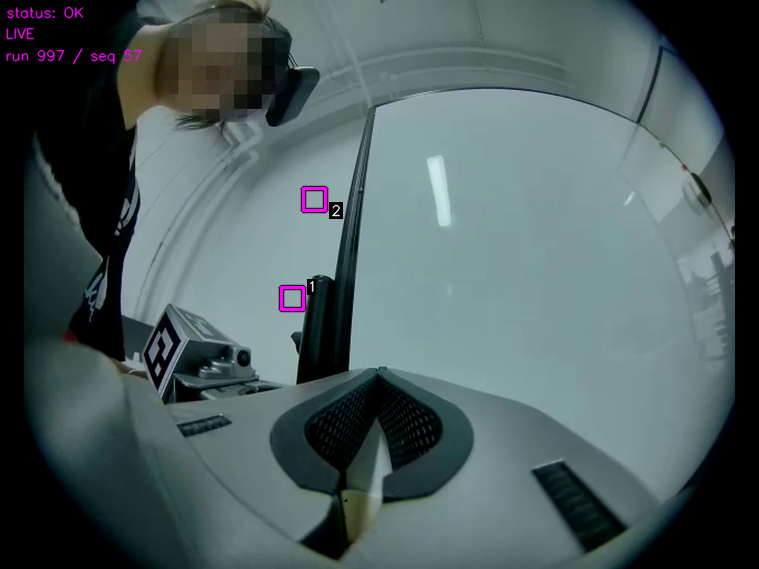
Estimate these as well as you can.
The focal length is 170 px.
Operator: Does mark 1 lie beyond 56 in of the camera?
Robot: no
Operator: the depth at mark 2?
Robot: Roughly 33.8 in.
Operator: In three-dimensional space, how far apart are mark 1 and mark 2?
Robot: Just about 23.0 in.
